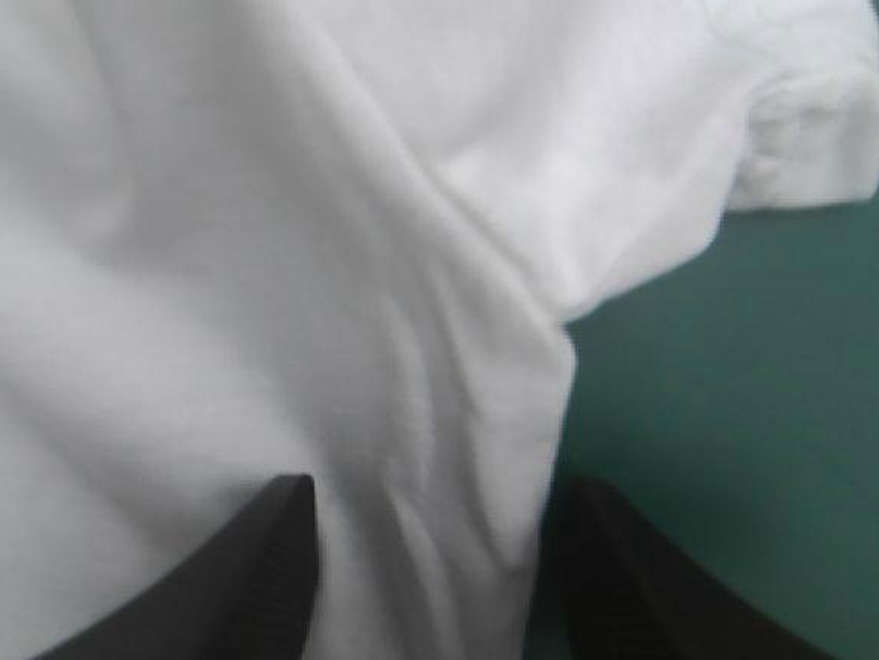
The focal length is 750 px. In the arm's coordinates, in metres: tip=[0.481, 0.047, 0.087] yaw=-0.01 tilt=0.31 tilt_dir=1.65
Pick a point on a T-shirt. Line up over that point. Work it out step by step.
T-shirt: pixel (267, 237)
Spot straight below the gripper: (441, 528)
Gap right in the picture ≈ -0.028 m
Gap up in the picture ≈ 0.047 m
Picture right, in the arm's axes = (cos(yaw), sin(yaw)) = (cos(-0.01), sin(-0.01)) = (1.000, -0.010)
Picture up, in the arm's axes = (-sin(yaw), cos(yaw)) = (0.010, 1.000)
Move = gap right * picture right + gap up * picture up = -0.028 * (1.000, -0.010) + 0.047 * (0.010, 1.000) = (-0.028, 0.047) m
New position = tip + move = (0.481, 0.047) + (-0.028, 0.047) = (0.453, 0.094) m
Length of the move = sqrt((-0.028)^2 + 0.047^2) = 0.055 m
Already lined up (within 0.02 m)? 0.055 >= 0.02, so no
